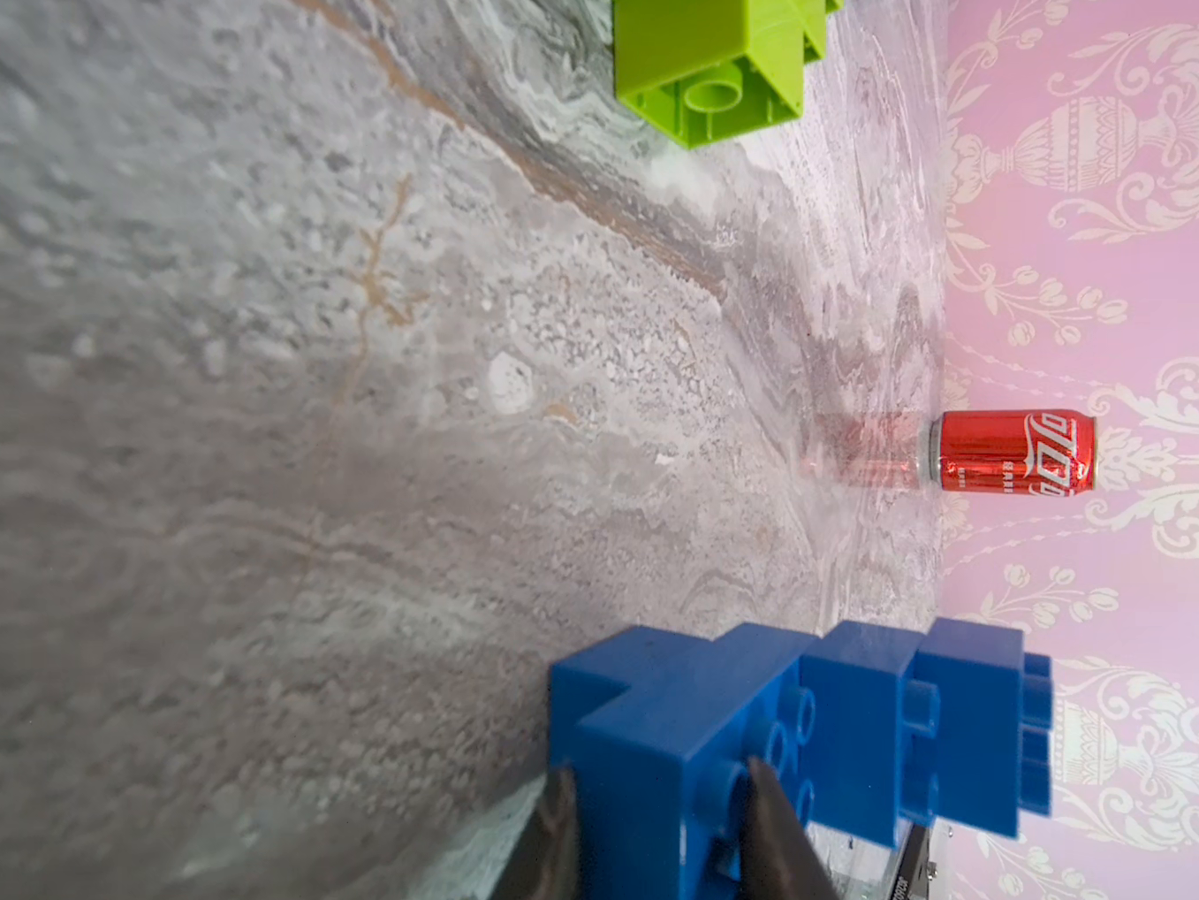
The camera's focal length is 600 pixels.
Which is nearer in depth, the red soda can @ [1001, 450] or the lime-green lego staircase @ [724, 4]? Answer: The lime-green lego staircase
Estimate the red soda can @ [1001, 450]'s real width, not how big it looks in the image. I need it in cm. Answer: Roughly 6.1 centimetres
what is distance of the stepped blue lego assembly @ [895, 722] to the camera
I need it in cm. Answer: Roughly 11.1 centimetres
